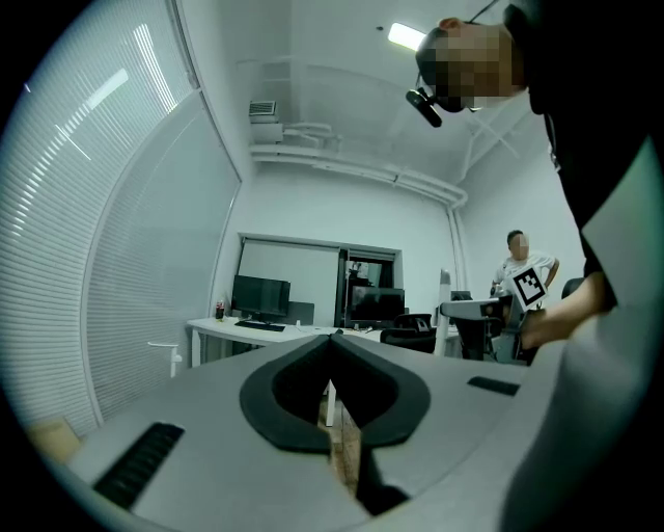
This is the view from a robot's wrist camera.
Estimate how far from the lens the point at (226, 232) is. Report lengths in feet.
About 4.9 feet.
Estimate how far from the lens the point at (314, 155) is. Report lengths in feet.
About 5.5 feet.
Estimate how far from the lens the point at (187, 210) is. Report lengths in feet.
About 3.0 feet.
